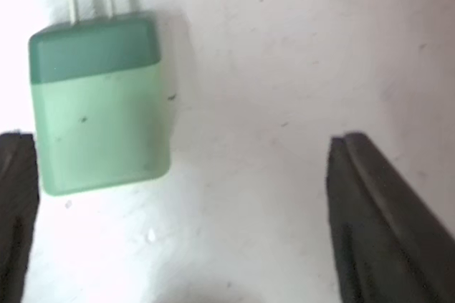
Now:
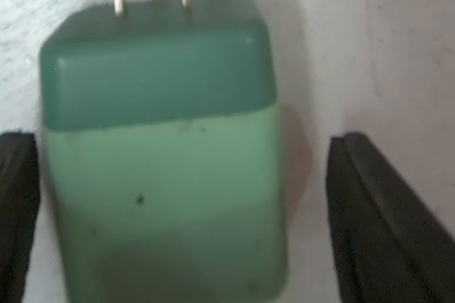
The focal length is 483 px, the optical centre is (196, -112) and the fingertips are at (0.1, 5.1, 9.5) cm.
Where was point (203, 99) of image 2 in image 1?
[119, 61]
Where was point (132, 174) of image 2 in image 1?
[80, 105]
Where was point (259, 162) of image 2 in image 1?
[150, 95]
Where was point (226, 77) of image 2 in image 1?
[132, 48]
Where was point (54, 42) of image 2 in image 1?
[36, 36]
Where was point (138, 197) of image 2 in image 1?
[83, 118]
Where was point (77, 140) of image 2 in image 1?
[49, 87]
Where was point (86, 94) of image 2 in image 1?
[55, 61]
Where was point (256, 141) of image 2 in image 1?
[148, 83]
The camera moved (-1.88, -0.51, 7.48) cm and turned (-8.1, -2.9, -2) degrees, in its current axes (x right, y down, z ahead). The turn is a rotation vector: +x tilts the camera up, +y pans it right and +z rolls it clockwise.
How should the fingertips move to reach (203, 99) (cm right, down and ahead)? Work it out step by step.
In image 1: (119, 61)
Lens distortion: small
Corrected for the turn = (119, 61) rotated by (8.1, 2.9, 2) degrees = (142, -16)
Shift in y = -16 − 99 = -115 px
Pixels from centre = -16 − (-112) = 96 px
Depth = (focal length × move down − pixels from centre × move ahead) / shift = (483 × (-0.51) − 96 × 7.48) / (-115) = (-246.33 − 718.08) / (-115) = -964.41 / (-115) = 8.4 cm
Right of the camera ≈ 0.1 cm
Down from the camera ≈ 3.4 cm
Offset = (right, down, depth) − fingertips = (0.1, 3.4, 8.4) − (0.1, 5.1, 9.5) = (0.0, -1.7, -1.1) cm
Is that point where the fingertips would close? no
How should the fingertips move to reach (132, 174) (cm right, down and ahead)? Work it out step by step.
In image 1: (80, 105)
Lens distortion: small
Corrected for the turn = (80, 105) rotated by (8.1, 2.9, 2) degrees = (105, 22)
Shift in y = 22 − 174 = -152 px
Pixels from centre = 22 − (-112) = 134 px
Depth = (focal length × move down − pixels from centre × move ahead) / shift = (483 × (-0.51) − 134 × 7.48) / (-152) = (-246.33 − 1002.32) / (-152) = -1248.65 / (-152) = 8.2 cm
Right of the camera ≈ -1.1 cm
Down from the camera ≈ 4.5 cm
Offset = (right, down, depth) − fingertips = (-1.1, 4.5, 8.2) − (0.1, 5.1, 9.5) = (-1.2, -0.6, -1.3) cm
Is that point where the fingertips would close? maybe
